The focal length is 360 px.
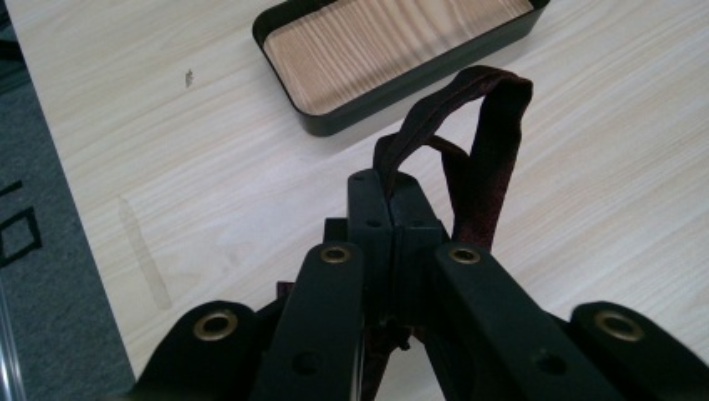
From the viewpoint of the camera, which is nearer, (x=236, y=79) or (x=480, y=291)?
(x=480, y=291)

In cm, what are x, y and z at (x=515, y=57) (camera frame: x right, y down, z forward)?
(12.0, -10.7, 26.9)

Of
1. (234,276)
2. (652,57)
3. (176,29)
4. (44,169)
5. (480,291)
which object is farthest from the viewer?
(44,169)

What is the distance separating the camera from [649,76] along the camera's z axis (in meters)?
0.26

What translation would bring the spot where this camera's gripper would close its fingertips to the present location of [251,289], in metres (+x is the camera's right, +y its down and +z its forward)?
(-0.075, 0.055, 0.119)

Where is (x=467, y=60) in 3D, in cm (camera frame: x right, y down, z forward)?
(8.1, -10.0, 25.9)

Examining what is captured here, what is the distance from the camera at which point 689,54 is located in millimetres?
262

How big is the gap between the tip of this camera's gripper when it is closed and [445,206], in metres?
0.14

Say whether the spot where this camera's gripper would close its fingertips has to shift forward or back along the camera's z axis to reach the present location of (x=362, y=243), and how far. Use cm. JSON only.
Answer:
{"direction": "back", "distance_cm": 2.4}

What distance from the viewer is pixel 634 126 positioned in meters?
0.25

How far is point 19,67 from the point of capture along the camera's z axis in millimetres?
1065

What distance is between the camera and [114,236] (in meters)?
0.25

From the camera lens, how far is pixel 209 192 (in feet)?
0.83

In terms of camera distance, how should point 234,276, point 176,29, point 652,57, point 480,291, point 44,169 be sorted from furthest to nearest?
point 44,169
point 176,29
point 652,57
point 234,276
point 480,291

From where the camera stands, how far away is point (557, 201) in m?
0.24

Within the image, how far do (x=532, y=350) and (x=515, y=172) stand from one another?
0.21 meters

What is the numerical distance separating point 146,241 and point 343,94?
0.554 ft

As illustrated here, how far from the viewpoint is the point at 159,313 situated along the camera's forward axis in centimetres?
23.0

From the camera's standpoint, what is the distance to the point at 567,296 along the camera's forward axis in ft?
0.72

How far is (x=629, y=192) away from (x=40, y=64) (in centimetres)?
45.3

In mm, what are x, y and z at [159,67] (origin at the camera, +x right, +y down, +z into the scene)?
(-155, -106, 286)

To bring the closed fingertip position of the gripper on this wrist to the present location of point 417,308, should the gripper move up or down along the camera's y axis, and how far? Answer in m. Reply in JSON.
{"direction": "down", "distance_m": 0.024}

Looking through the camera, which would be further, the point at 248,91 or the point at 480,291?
the point at 248,91

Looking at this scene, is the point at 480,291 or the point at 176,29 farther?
the point at 176,29

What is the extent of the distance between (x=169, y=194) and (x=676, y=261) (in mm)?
333

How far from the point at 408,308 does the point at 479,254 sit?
22 millimetres

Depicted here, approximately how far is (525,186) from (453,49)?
0.10m
